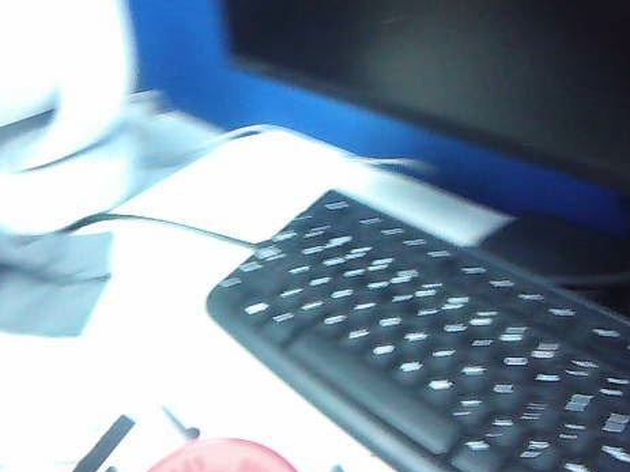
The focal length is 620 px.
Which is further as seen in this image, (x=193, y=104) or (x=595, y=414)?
(x=193, y=104)

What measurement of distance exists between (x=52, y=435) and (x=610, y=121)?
13.36 inches

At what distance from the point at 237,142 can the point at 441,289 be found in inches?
11.10

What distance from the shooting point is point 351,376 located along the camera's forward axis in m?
0.362

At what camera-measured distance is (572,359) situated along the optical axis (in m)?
0.351

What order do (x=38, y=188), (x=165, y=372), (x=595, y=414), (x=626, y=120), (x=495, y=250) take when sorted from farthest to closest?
(x=38, y=188)
(x=495, y=250)
(x=165, y=372)
(x=595, y=414)
(x=626, y=120)

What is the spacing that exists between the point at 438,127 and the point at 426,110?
12 millimetres

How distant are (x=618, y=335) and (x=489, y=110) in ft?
0.488

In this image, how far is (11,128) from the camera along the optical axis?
54.6cm

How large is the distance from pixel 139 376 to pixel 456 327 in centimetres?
19.9

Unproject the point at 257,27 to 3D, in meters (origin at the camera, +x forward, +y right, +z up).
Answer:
(0.394, -0.037, 0.133)

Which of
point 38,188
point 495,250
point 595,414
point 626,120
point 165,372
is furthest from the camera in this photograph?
point 38,188

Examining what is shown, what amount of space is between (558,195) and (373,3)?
22.5 centimetres

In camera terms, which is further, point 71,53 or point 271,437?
point 71,53

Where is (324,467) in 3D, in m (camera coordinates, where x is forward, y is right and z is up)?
(0.341, 0.005, -0.127)

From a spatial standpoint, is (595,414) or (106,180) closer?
(595,414)

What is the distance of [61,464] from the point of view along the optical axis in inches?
13.51

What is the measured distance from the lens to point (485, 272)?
402mm

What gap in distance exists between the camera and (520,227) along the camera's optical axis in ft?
1.536

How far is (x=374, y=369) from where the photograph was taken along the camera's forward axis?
36.3cm

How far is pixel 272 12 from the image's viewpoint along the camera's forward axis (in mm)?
379

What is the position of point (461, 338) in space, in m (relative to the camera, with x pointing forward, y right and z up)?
(0.370, 0.086, -0.060)

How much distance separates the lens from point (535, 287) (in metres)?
0.389
